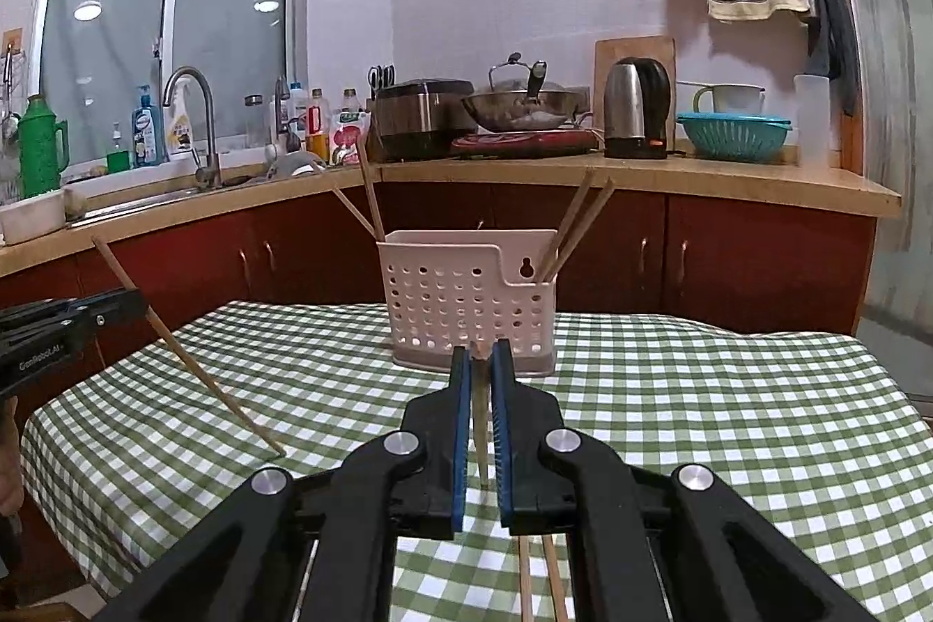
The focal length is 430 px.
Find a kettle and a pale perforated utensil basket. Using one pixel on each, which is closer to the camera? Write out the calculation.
Kettle: at (636, 92), depth ≈ 83.1 cm
Pale perforated utensil basket: at (454, 287), depth ≈ 42.4 cm
Compare the depths: 42.4 < 83.1
Answer: pale perforated utensil basket
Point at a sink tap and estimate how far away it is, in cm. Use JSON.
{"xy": [206, 173], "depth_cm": 106.9}
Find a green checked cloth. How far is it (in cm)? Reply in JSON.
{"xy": [798, 419], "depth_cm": 29.4}
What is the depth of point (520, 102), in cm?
96.5
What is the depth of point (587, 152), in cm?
109.3
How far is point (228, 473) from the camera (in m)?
0.282
